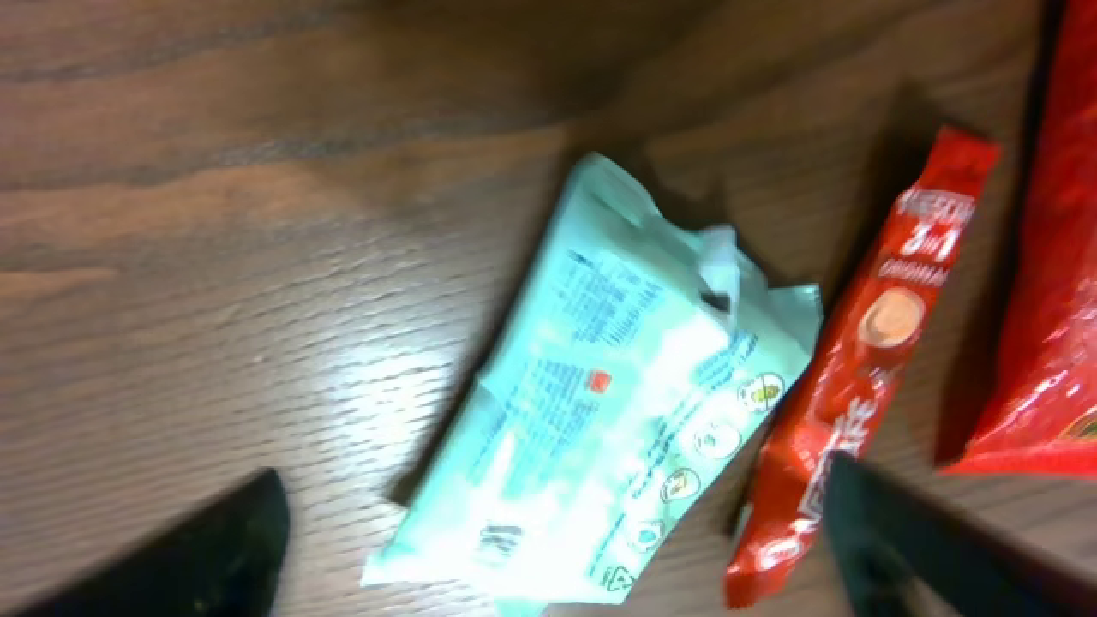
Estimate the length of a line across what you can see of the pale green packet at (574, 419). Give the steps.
Real size: about 7.2 cm
Edge pixels: (482, 370), (704, 488)
Apparent size = sqrt((704 - 482)^2 + (488 - 370)^2) = 251 px
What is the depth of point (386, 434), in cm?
16.8
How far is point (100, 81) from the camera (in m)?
0.131
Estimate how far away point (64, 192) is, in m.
0.138
